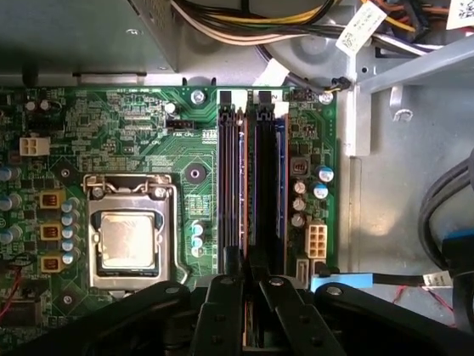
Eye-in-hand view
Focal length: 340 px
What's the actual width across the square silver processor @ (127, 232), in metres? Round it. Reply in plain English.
0.03 m, roughly.
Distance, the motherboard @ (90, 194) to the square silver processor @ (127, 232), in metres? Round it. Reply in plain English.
Best guess: 0.03 m.
